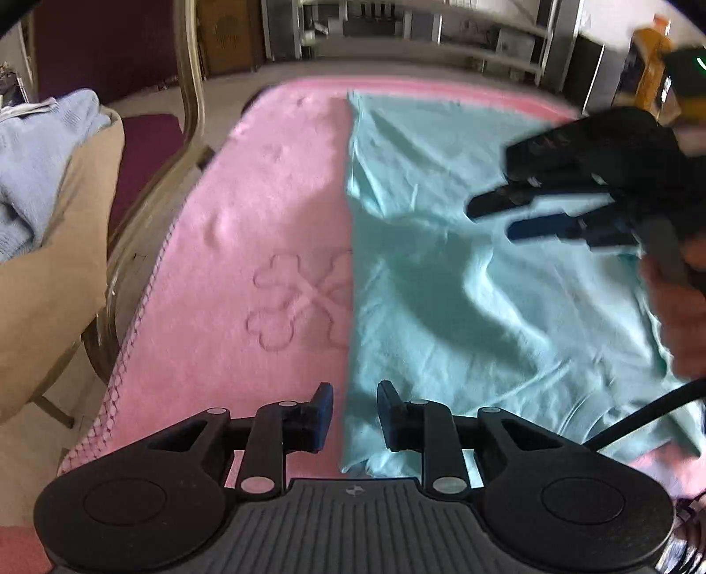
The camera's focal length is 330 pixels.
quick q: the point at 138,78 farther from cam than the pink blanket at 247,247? Yes.
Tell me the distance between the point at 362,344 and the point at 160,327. About 5.4 in.
